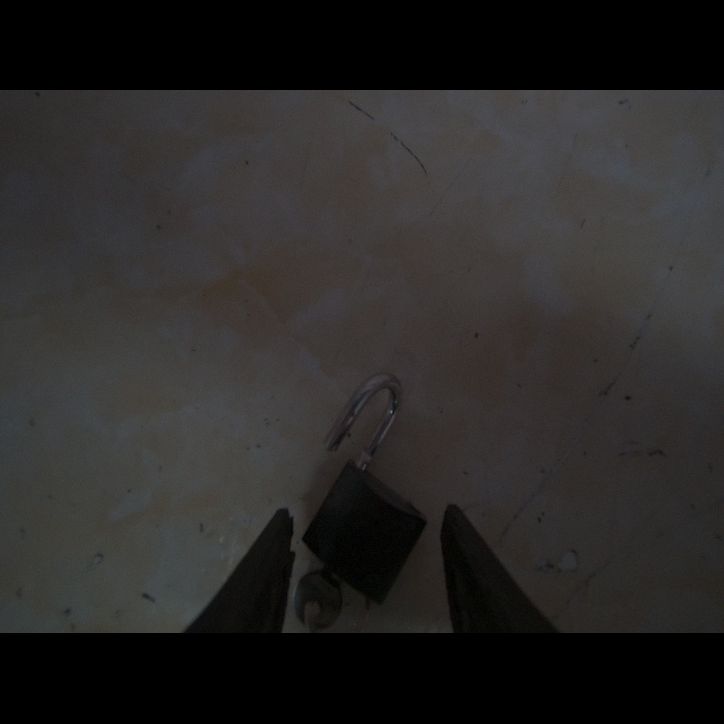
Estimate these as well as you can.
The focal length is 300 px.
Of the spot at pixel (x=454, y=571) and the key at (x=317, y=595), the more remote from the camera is the key at (x=317, y=595).
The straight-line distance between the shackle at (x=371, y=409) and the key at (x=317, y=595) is 61 millimetres.
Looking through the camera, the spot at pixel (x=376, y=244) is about 123 millimetres away.
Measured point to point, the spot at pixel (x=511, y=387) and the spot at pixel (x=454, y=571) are 67 millimetres apart.
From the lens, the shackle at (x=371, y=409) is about 115 millimetres away.
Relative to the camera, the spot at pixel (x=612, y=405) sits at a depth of 111 millimetres.
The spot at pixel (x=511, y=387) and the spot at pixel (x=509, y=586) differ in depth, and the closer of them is the spot at pixel (x=509, y=586).
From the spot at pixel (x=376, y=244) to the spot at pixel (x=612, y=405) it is 105 millimetres.
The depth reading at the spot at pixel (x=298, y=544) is 110 millimetres.
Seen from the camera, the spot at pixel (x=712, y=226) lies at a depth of 117 millimetres.
